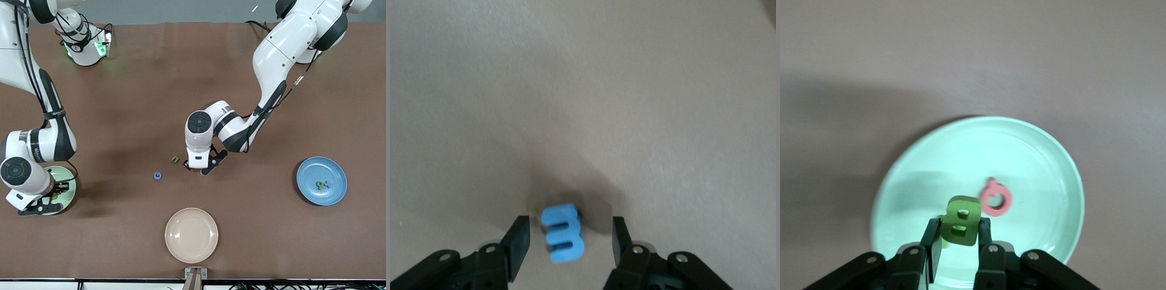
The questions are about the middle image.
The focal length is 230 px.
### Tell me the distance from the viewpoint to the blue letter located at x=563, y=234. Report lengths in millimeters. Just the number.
148

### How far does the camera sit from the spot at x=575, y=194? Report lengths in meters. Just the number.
0.16

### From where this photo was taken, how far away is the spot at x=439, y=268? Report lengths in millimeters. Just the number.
97

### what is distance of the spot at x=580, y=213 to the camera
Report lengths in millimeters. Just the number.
159

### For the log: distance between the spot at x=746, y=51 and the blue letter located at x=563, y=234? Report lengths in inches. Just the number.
7

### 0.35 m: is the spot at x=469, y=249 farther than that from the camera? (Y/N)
N

